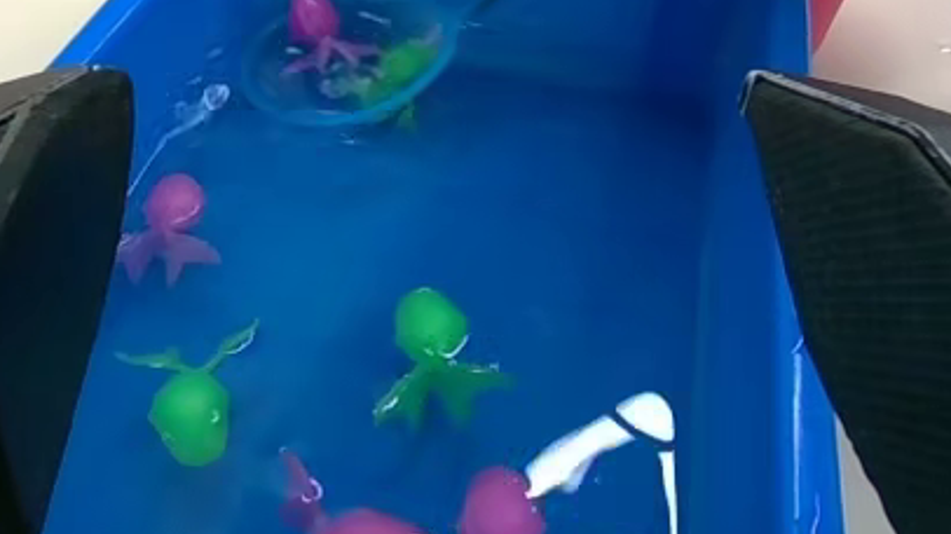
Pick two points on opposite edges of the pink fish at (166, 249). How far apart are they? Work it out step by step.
Actual span ≈ 2.9 cm
Opposite edges: (152, 191), (175, 282)
Span in pixels = √((175 − 152)² + (282 − 191)²) = 94 px
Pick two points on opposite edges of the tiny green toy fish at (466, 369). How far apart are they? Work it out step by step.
Actual span ≈ 2.7 cm
Opposite edges: (408, 356), (506, 378)
Span in pixels = √((506 − 408)² + (378 − 356)²) = 100 px
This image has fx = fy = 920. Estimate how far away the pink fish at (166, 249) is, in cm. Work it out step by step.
Distance = focal length × actual span ÷ span in pixels = 920 × 2.9 ÷ 94 = 28.4 cm
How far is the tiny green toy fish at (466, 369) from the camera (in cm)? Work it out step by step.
Distance = focal length × actual span ÷ span in pixels = 920 × 2.7 ÷ 100 = 24.8 cm
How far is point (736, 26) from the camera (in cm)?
29.6
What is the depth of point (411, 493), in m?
0.221
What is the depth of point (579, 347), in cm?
25.2
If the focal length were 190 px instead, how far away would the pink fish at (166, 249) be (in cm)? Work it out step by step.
Distance = focal length × actual span ÷ span in pixels = 190 × 2.9 ÷ 94 = 5.9 cm
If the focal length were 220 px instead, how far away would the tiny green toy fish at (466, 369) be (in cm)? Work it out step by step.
Distance = focal length × actual span ÷ span in pixels = 220 × 2.7 ÷ 100 = 5.9 cm
